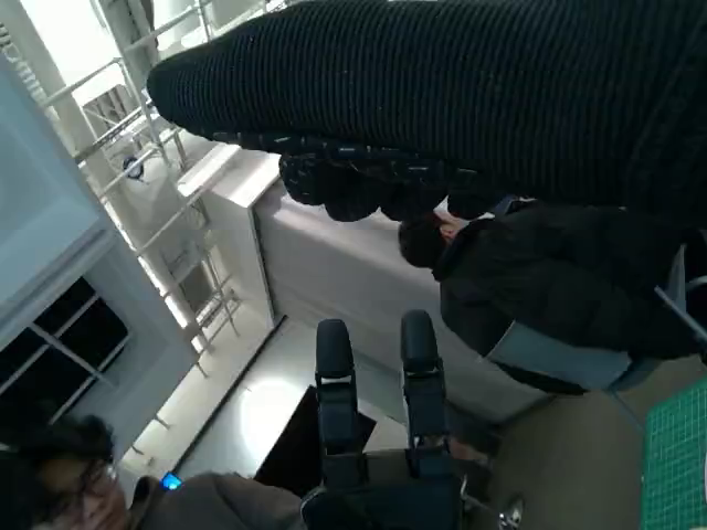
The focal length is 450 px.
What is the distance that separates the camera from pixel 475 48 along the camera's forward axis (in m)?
0.058

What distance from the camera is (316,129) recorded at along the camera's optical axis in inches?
2.77

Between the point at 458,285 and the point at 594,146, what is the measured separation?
0.939 metres

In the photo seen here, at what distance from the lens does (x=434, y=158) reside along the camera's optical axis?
0.216 ft

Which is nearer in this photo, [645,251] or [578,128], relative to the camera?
[578,128]

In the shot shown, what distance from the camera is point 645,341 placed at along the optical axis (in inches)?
31.46

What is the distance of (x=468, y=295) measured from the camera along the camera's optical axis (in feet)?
3.106

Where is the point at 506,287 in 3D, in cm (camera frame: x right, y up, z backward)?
(30.1, -4.7, -86.8)

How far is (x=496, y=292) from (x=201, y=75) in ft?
2.853

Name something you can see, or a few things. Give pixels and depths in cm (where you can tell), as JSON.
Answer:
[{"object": "glove", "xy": [442, 89], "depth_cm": 6.1}, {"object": "person", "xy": [542, 287]}]

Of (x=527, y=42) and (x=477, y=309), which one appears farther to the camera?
(x=477, y=309)

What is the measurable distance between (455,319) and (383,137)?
3.116ft

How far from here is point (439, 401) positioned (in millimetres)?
216

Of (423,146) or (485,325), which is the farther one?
(485,325)

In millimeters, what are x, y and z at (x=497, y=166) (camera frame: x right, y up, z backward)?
(20, 14, -63)

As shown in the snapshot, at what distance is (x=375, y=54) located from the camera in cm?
6.2

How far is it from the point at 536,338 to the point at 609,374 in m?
0.166

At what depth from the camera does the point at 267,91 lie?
7.0 centimetres
